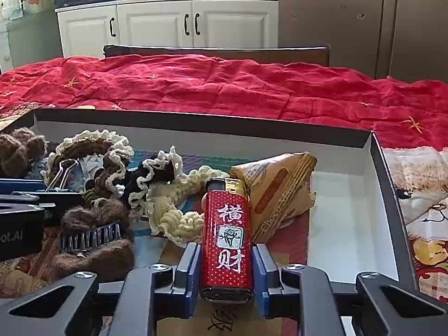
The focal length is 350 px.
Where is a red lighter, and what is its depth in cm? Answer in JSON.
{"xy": [225, 245], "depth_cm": 13.7}
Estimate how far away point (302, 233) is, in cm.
20.7
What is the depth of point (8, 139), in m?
0.22
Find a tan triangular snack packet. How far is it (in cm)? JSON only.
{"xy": [277, 182], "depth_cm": 19.3}
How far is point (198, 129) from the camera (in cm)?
27.9
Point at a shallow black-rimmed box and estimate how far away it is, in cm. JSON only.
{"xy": [357, 231], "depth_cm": 20.6}
